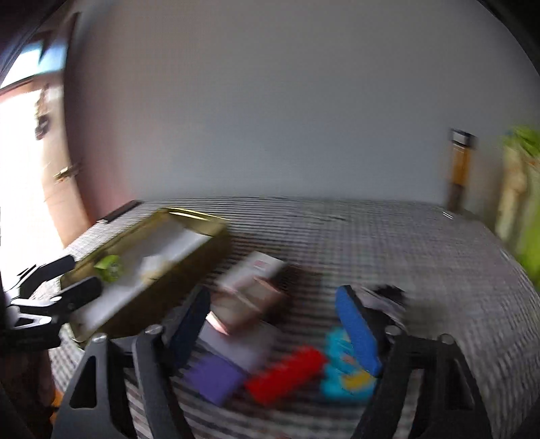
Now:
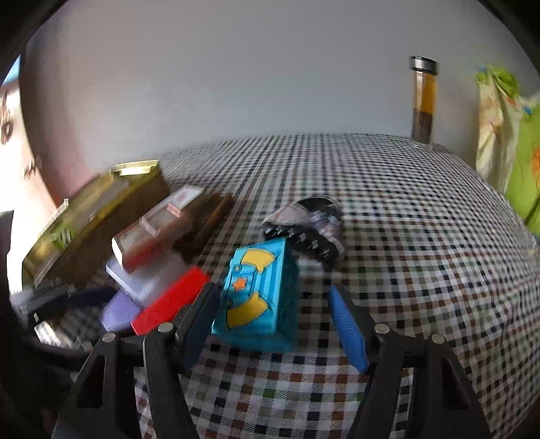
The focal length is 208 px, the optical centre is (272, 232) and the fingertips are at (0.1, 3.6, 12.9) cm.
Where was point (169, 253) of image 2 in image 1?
[261, 322]
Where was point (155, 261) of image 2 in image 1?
[246, 329]
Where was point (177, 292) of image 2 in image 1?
[296, 365]
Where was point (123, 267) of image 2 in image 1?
[220, 334]
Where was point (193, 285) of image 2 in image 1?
[314, 360]
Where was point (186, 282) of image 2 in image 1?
[304, 357]
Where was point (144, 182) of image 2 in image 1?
[211, 237]
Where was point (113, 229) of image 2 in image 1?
[182, 282]
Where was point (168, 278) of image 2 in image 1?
[264, 346]
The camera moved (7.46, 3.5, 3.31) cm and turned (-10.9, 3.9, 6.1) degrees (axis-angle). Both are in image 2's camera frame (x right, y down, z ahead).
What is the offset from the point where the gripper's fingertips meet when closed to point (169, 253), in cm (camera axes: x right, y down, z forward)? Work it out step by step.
In image 1: (261, 322)
Lens distortion: too large to triangulate
Depth by eye ≈ 15.8 cm
Right of the camera ≈ -8.6 cm
Down from the camera ≈ 1.7 cm
From the fingertips = (right, down, depth) - fingertips = (-8.6, 1.7, 15.8) - (0.1, 3.6, 12.9) = (-8.7, -1.9, 2.9) cm
Between the fingers? no
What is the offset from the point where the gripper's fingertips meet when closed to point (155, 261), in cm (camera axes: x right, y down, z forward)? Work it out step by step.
In image 1: (246, 329)
Lens distortion: too large to triangulate
Depth by eye ≈ 14.7 cm
Right of the camera ≈ -9.5 cm
Down from the camera ≈ 2.3 cm
From the fingertips = (right, down, depth) - fingertips = (-9.5, 2.3, 14.7) - (0.1, 3.6, 12.9) = (-9.6, -1.3, 1.8) cm
Between the fingers? no
